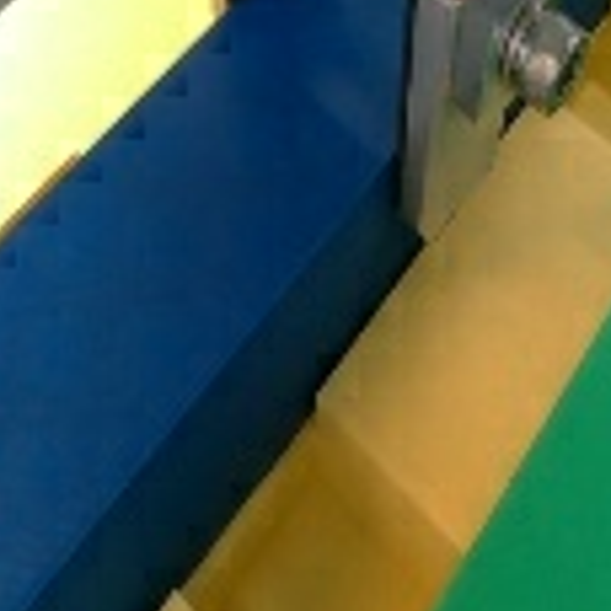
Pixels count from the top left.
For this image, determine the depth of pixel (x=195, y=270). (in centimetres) 13.3 cm
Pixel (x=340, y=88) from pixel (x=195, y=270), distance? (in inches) 1.5 in
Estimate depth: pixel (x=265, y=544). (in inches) 6.2 in
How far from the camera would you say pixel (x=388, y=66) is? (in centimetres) 14.9 cm
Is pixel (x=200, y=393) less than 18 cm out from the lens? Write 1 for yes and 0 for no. 1
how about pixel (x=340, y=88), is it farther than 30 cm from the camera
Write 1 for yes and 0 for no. 0
